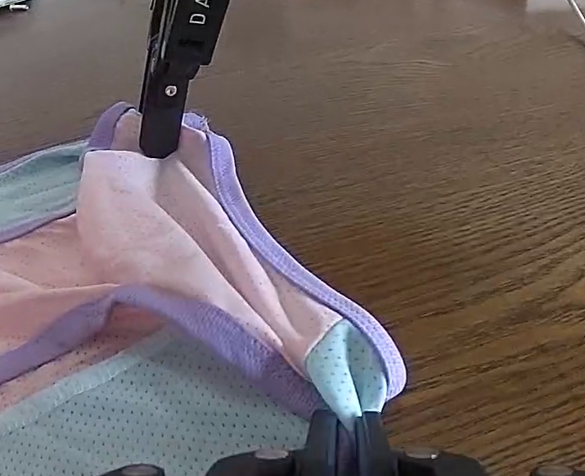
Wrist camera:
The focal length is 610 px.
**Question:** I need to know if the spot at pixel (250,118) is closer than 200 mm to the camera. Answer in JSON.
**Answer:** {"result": false}

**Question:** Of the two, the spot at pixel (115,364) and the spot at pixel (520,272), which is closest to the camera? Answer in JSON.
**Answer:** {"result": "spot at pixel (115,364)"}

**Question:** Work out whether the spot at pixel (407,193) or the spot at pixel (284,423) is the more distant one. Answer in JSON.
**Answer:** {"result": "spot at pixel (407,193)"}

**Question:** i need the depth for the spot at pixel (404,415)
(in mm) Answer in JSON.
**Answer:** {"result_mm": 172}

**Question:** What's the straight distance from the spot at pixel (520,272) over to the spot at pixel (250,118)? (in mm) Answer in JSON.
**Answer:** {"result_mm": 164}

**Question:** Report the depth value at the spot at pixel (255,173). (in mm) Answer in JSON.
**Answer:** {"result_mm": 275}

